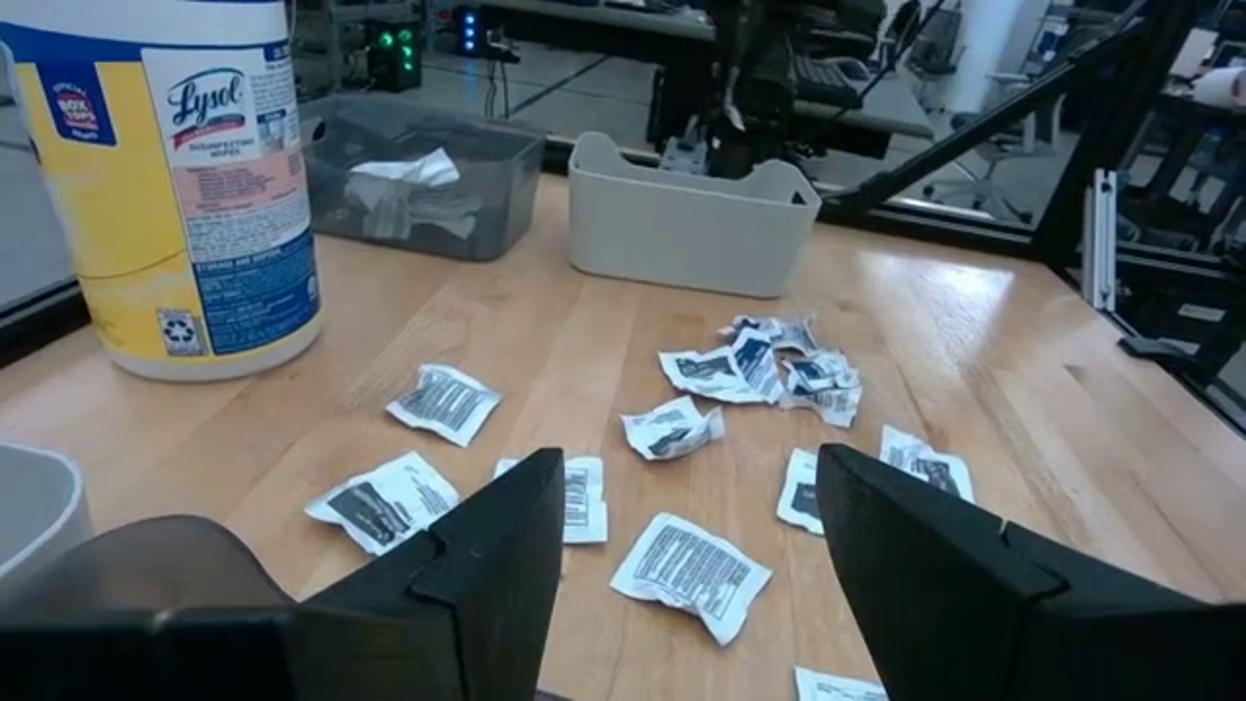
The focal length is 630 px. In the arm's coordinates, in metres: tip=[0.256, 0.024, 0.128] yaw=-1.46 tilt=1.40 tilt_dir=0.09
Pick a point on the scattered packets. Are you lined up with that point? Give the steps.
Scattered packets: at (680, 565)
Where the gripper would land if it went straight down: below the image
Error right in the image ≈ 0.030 m
Error up in the image ≈ 0.099 m
Image right, in the arm's axes = (cos(yaw), sin(yaw)) = (cos(-1.46), sin(-1.46)) = (0.111, -0.994)
Image up, in the arm's axes = (-sin(yaw), cos(yaw)) = (0.994, 0.111)
Move = error right · image right + error up · image up = 0.030 · (0.111, -0.994) + 0.099 · (0.994, 0.111) = (0.102, -0.019) m
Goal = tip + move = (0.256, 0.024) + (0.102, -0.019) = (0.358, 0.005) m
Length of the move = √(0.102² + (-0.019)²) = 0.104 m
Lined up (within 0.02 m)? 0.104 ≥ 0.02, so no
